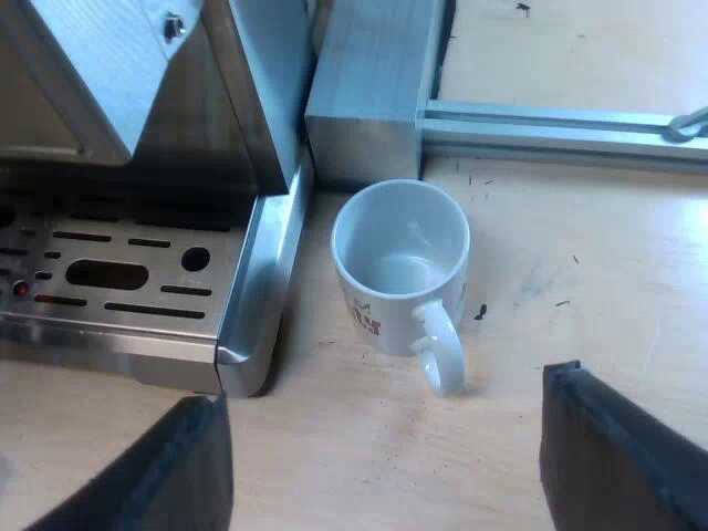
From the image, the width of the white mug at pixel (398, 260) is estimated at 7.7 cm.
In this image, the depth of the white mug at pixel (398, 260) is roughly 46.8 cm.
